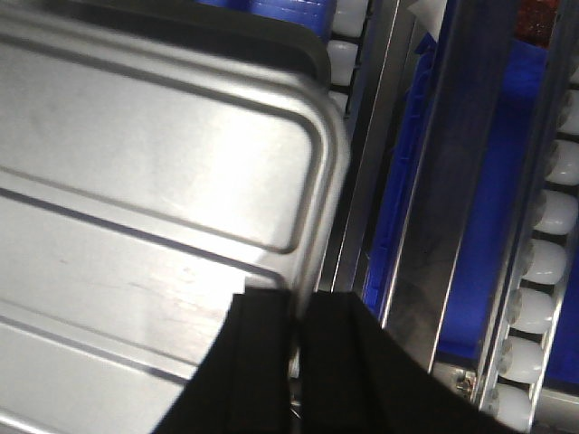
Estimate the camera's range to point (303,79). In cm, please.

That's 11.4 centimetres.

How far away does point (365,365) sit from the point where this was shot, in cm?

8.3 centimetres or so.

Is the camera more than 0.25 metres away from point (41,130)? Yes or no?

No

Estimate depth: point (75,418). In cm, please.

About 13.9 centimetres from the camera.

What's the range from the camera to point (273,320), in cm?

Looks like 10.0 centimetres.

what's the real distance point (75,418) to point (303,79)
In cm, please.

About 12.3 centimetres apart.

